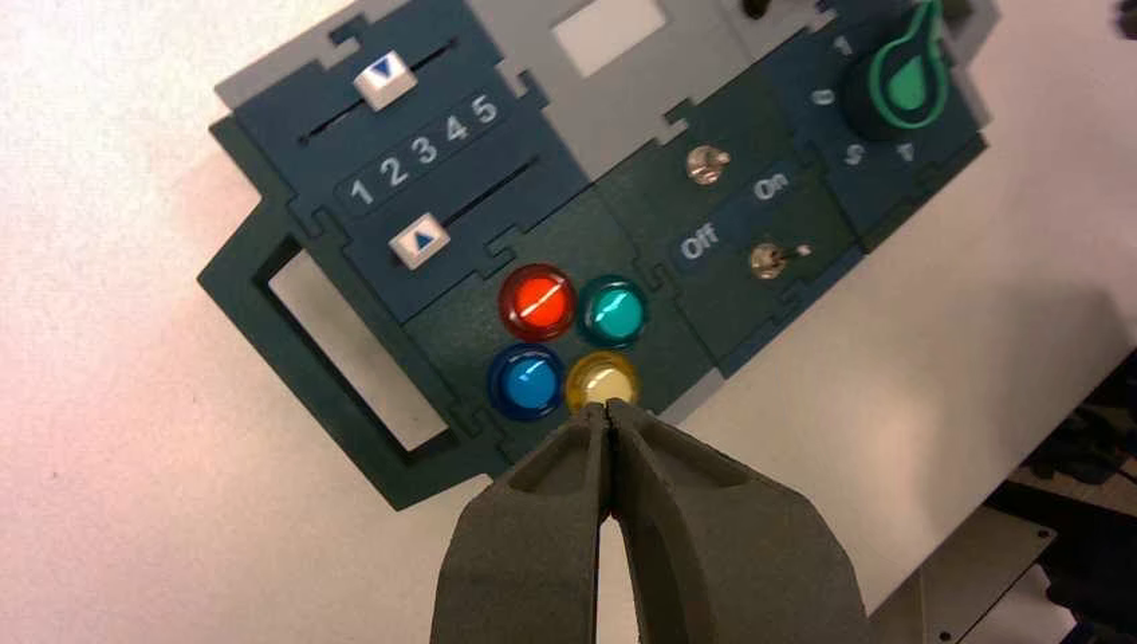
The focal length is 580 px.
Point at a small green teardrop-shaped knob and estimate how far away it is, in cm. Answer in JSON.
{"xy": [893, 93], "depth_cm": 26.5}
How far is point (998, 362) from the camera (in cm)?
42.5
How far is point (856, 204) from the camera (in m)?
0.286
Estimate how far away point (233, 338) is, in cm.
28.9
